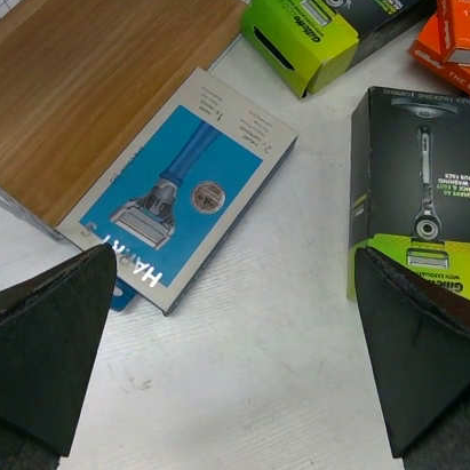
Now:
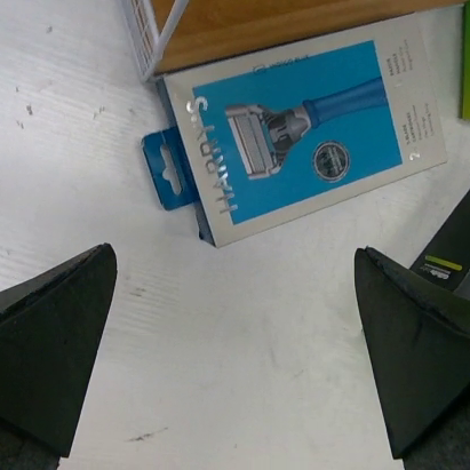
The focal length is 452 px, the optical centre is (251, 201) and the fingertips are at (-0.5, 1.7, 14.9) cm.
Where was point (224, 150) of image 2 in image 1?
[126, 244]
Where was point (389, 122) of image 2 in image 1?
[231, 143]
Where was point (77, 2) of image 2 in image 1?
out of view
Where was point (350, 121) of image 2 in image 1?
[202, 163]
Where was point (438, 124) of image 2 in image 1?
[270, 116]
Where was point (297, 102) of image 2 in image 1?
[156, 178]
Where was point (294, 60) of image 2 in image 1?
[134, 156]
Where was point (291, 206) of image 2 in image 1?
[200, 246]
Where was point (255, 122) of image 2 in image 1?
[136, 212]
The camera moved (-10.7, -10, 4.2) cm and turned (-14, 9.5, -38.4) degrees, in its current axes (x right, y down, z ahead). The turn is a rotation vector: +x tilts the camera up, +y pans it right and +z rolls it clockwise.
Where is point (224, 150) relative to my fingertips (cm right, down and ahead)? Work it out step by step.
In image 1: (126, 244)
Lens distortion: small
Without the rotation = (126, 244) rotated by (14, -9.5, 38.4) degrees = (79, 18)
Disparity in x = 79 - 224 = -145 px
Pixels from centre = 79 - 251 = -172 px
Depth = (focal length · move right - pixels from centre · move ahead) / disparity = (452 · (-10.7) - (-172) · 4.2) / (-145) = (-4836.4 - (-722.4)) / (-145) = -4114 / (-145) = 28.4 cm
Right of the camera = (x - centre x) · depth / focal length = (224 - 251) · 28.4 / 452 = -1.7 cm
Down from the camera = (y - centre y) · depth / focal length = (150 - 201) · 28.4 / 452 = -3.2 cm
From the fingertips = (right, down, depth) - fingertips = (-1.7, -3.2, 28.4) - (-0.5, 1.7, 14.9) = (-1.2, -4.9, 13.5) cm
Would the fingertips close on that exact spot? no
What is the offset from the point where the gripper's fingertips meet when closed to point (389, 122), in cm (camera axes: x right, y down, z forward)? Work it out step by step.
In image 1: (231, 143)
Lens distortion: small
Without the rotation = (231, 143) rotated by (14, -9.5, 38.4) degrees = (238, 6)
Disparity in x = 238 - 389 = -151 px
Pixels from centre = 238 - 251 = -13 px
Depth = (focal length · move right - pixels from centre · move ahead) / disparity = (452 · (-10.7) - (-13) · 4.2) / (-151) = (-4836.4 - (-54.6)) / (-151) = -4781.8 / (-151) = 31.7 cm
Right of the camera = (x - centre x) · depth / focal length = (389 - 251) · 31.7 / 452 = 9.7 cm
Down from the camera = (y - centre y) · depth / focal length = (122 - 201) · 31.7 / 452 = -5.5 cm
From the fingertips = (right, down, depth) - fingertips = (9.7, -5.5, 31.7) - (-0.5, 1.7, 14.9) = (10.2, -7.2, 16.8) cm
Would the fingertips close on that exact spot? no
